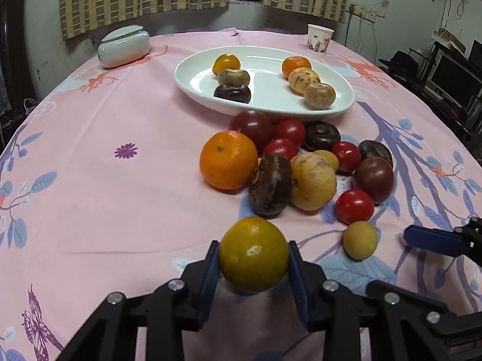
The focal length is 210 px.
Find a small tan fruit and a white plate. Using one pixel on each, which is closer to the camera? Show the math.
Small tan fruit: at (314, 176), depth ≈ 13.4 cm
White plate: at (274, 98), depth ≈ 25.5 cm
Comparison: 13.4 < 25.5
Answer: small tan fruit
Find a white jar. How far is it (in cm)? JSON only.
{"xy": [124, 45], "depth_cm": 31.7}
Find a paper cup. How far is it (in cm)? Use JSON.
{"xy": [320, 36], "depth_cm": 41.6}
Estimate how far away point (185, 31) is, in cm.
82.3
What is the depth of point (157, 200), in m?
0.151
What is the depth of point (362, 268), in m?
0.129
